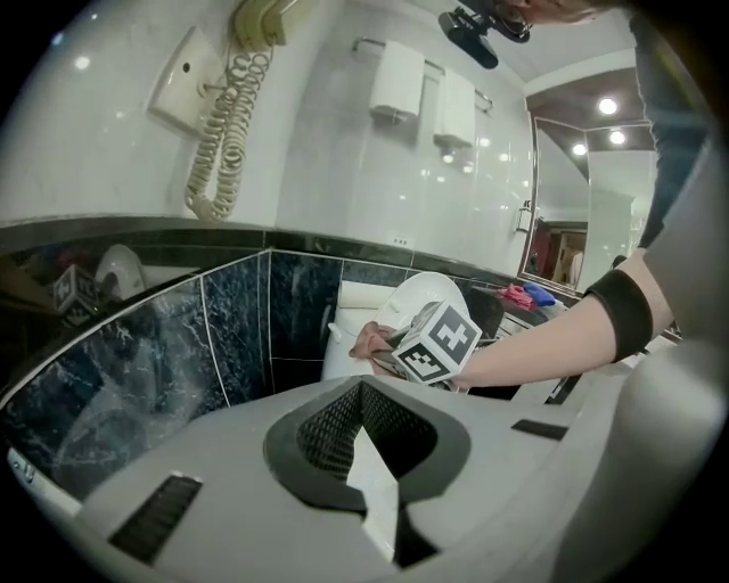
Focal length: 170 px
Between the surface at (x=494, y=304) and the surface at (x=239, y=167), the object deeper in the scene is the surface at (x=494, y=304).
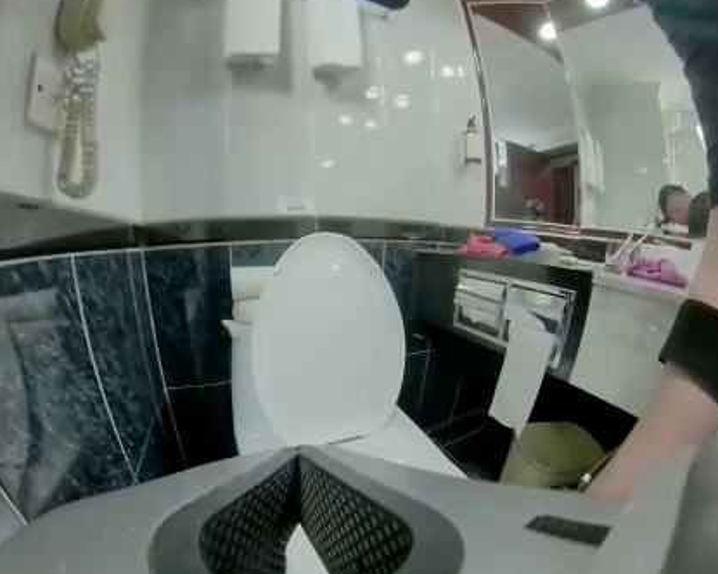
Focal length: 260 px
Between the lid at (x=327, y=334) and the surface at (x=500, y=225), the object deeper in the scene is the surface at (x=500, y=225).
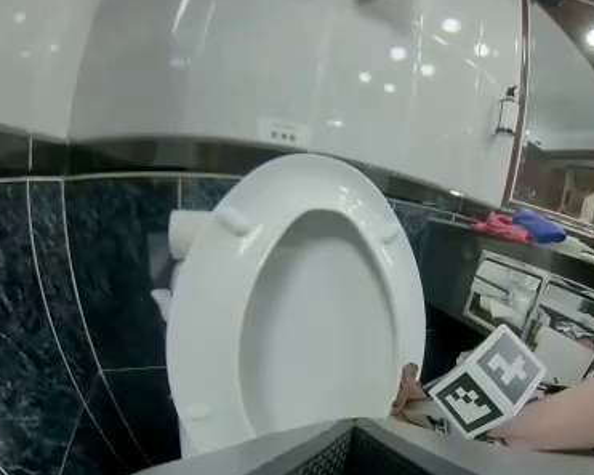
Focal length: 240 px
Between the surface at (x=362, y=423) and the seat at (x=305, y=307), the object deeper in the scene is the seat at (x=305, y=307).
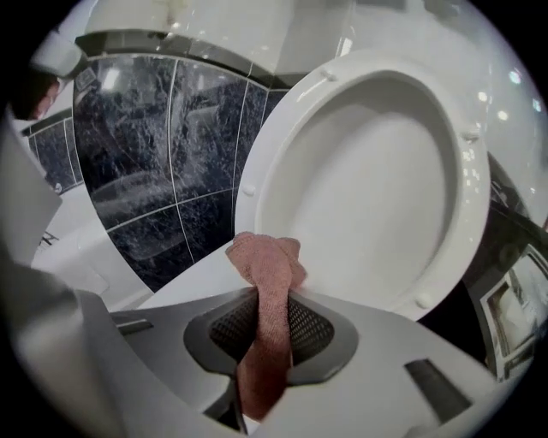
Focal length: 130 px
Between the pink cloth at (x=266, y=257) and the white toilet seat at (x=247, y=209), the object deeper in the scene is the white toilet seat.
